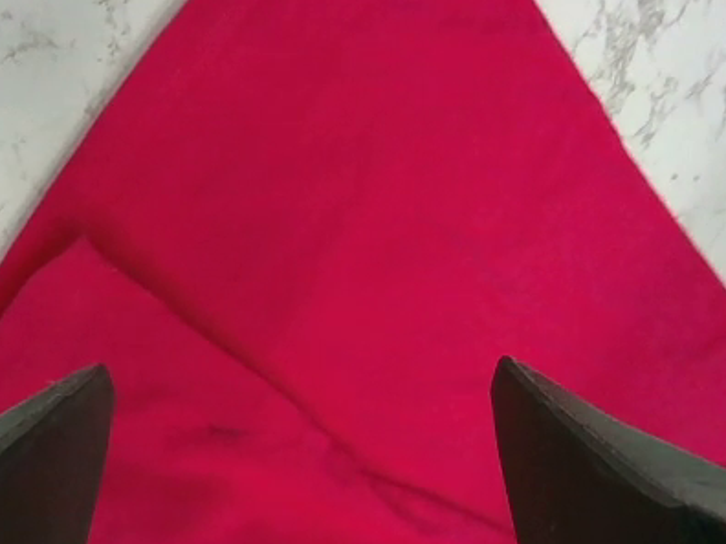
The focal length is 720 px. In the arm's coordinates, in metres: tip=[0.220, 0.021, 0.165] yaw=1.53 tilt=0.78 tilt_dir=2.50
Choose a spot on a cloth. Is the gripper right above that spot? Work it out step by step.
Cloth: pixel (356, 189)
Going straight down, the gripper lands at: (109, 244)
Error right in the picture ≈ 0.111 m
Error up in the picture ≈ 0.015 m
Picture right, in the arm's axes = (cos(yaw), sin(yaw)) = (cos(1.53), sin(1.53)) = (0.041, 0.999)
Picture up, in the arm's axes = (-sin(yaw), cos(yaw)) = (-0.999, 0.041)
Move = error right × picture right + error up × picture up = 0.111 × (0.041, 0.999) + 0.015 × (-0.999, 0.041) = (-0.010, 0.112) m
New position = tip + move = (0.220, 0.021) + (-0.010, 0.112) = (0.210, 0.133) m
Distance to move = √((-0.010)² + 0.112²) = 0.112 m
Lined up (within 0.02 m)? 0.112 ≥ 0.02, so no
